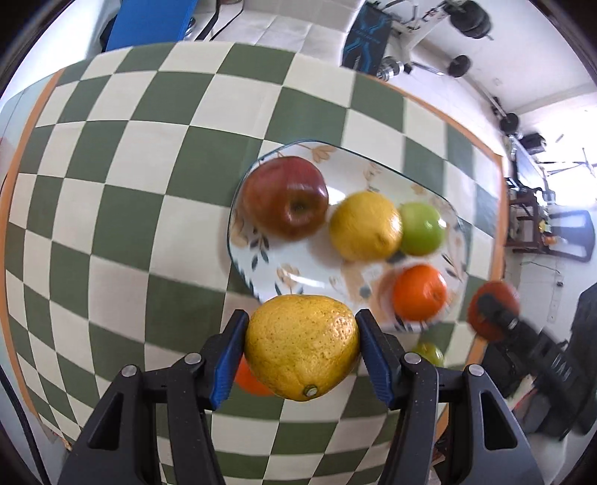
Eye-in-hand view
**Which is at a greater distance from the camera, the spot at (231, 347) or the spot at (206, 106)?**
spot at (206, 106)

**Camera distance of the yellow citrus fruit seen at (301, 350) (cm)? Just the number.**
8.3

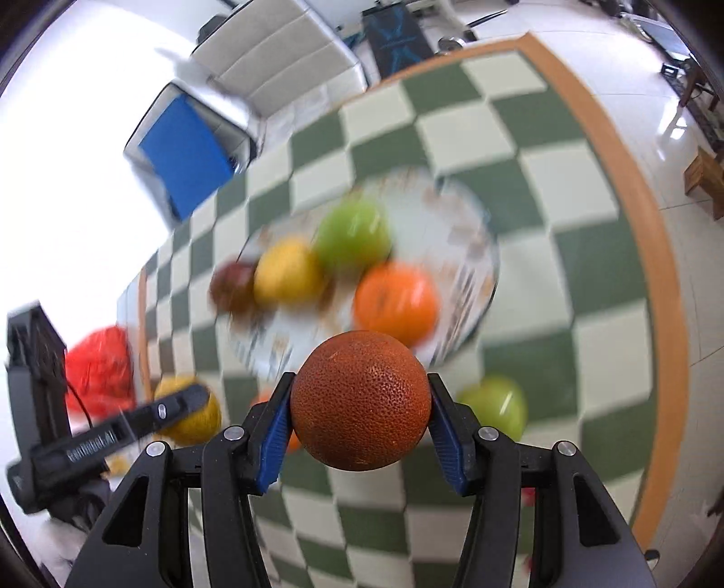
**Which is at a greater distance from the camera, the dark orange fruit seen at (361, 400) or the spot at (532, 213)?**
spot at (532, 213)

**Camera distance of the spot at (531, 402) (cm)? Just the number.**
17.2

